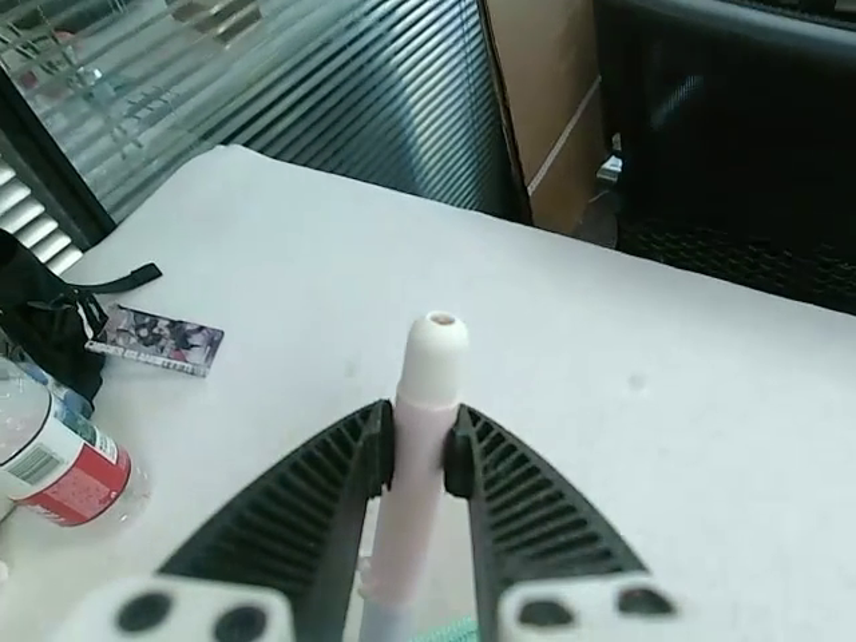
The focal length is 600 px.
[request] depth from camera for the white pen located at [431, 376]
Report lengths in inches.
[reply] Depth: 5.1 inches.
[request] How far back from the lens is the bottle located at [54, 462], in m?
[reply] Depth: 0.357 meters.
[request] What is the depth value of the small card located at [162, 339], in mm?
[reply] The camera is 500 millimeters from the small card located at [162, 339].
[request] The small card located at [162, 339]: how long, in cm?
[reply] About 9.2 centimeters, I think.
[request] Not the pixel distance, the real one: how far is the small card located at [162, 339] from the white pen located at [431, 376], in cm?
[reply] That's roughly 43.5 centimeters.
